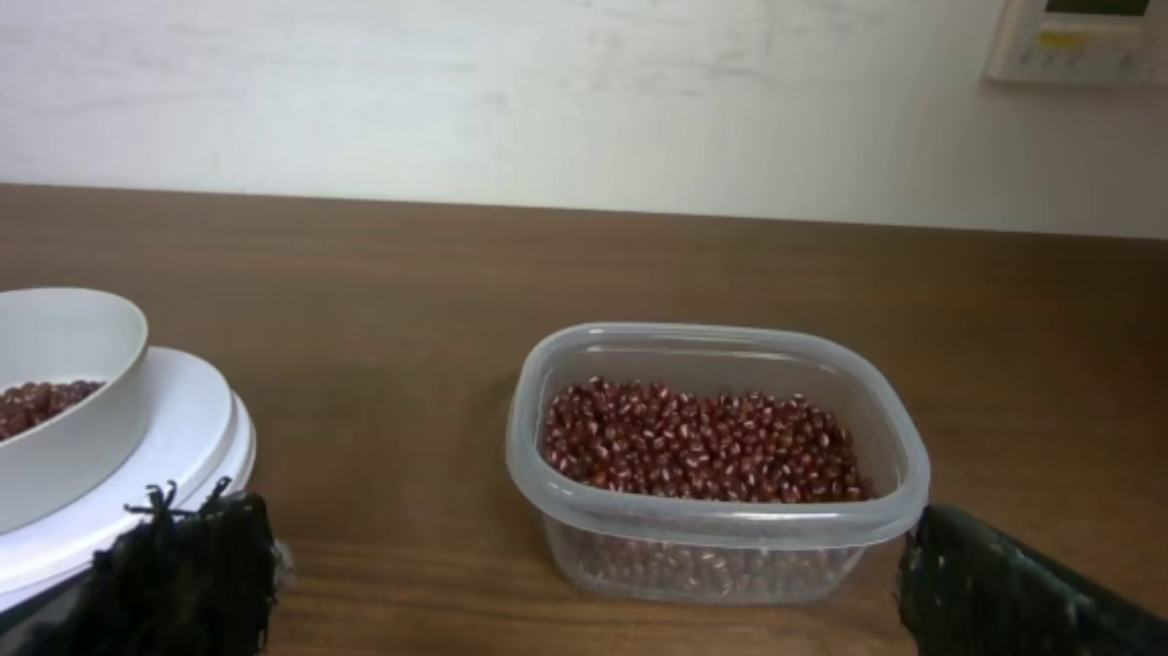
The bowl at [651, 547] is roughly 0.156 meters across.
